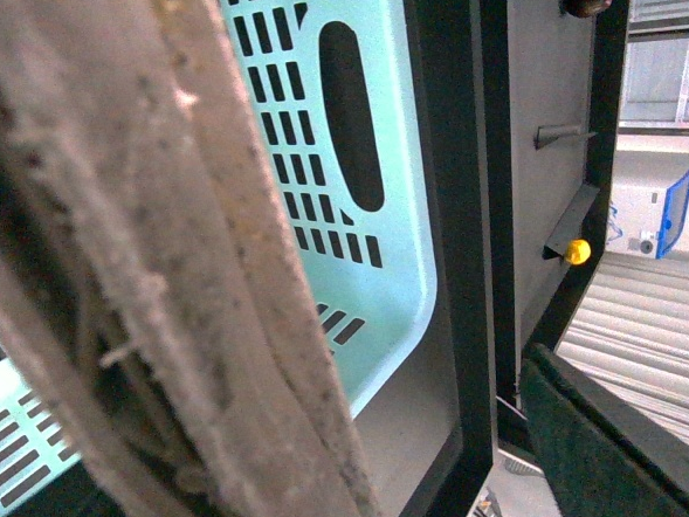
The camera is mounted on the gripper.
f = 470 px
Prompt: Let me know the depth of the spot at <307, 118>.
Options: 0.280 meters | 0.483 meters
Response: 0.280 meters

Prompt: Which of the spot at <583, 384> and the spot at <314, 97> is at the front, depth-wise?
Options: the spot at <583, 384> | the spot at <314, 97>
Response: the spot at <583, 384>

Prompt: How far into the scene is the spot at <649, 476>, counting from the camera?
Options: 0.068 meters | 0.030 meters | 0.102 meters | 0.045 meters
Response: 0.068 meters

Prompt: depth from camera for the spot at <315, 87>
Options: 0.266 meters | 0.433 meters
Response: 0.266 meters

Prompt: How far away from the viewer does the spot at <426, 281> sit?
Options: 0.295 meters | 0.415 meters
Response: 0.295 meters

